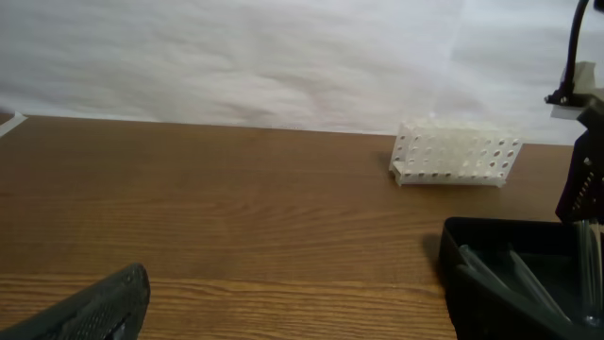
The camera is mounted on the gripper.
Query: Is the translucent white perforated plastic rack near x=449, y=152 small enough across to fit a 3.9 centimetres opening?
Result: no
